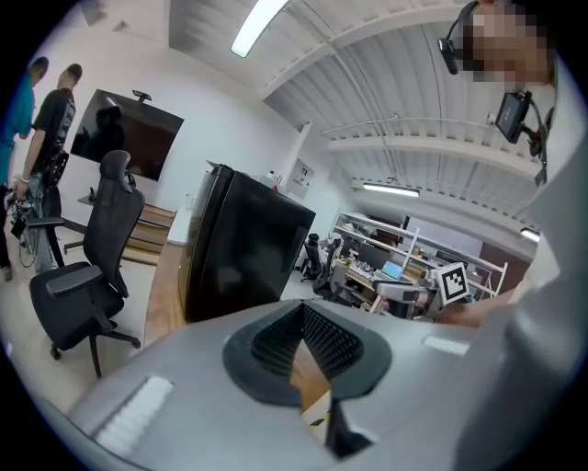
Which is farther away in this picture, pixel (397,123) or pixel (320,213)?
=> pixel (320,213)
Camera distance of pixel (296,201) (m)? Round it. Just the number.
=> 2.4
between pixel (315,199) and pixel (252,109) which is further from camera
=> pixel (315,199)
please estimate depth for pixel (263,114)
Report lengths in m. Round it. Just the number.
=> 1.7
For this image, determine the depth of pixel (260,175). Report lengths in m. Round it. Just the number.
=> 1.5
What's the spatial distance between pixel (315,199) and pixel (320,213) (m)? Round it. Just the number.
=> 0.4
